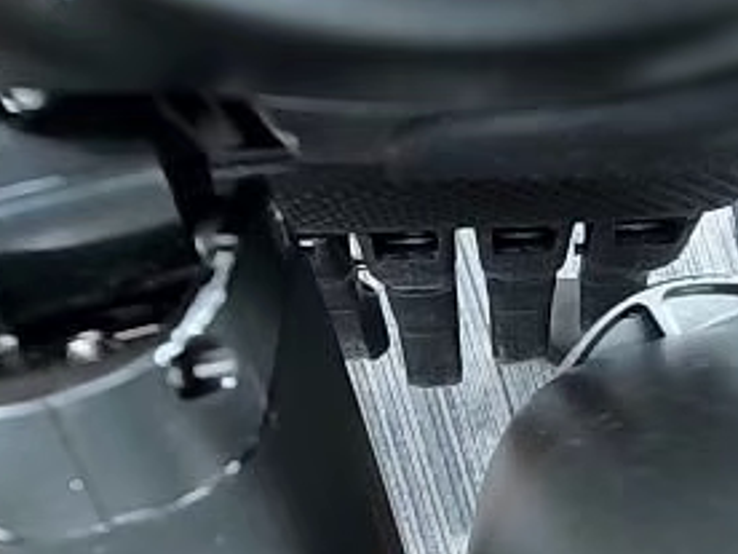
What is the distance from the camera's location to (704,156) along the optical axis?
66 millimetres

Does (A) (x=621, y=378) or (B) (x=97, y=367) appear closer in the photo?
(B) (x=97, y=367)

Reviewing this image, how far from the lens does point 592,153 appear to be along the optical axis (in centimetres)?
6.4

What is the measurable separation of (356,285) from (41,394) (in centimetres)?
7.6

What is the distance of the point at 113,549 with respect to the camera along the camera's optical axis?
67mm

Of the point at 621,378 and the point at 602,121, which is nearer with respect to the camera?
the point at 602,121

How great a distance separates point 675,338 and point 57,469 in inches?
3.04

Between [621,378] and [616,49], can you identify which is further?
[621,378]

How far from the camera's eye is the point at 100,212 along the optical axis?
0.067 m

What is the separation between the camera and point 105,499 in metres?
0.065

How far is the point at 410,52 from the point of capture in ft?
0.180

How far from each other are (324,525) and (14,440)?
0.026m

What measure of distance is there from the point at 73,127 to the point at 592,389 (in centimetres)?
6.5

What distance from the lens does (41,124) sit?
0.220 ft

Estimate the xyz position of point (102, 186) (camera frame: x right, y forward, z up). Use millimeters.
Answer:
(-20, 67, 6)

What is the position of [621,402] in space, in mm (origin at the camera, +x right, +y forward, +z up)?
(29, 90, -14)

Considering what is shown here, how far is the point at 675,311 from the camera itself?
12.9cm

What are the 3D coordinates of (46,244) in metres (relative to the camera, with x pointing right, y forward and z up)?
(-0.025, 0.068, 0.002)

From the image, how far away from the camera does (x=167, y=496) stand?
0.066 metres

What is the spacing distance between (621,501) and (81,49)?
0.186ft
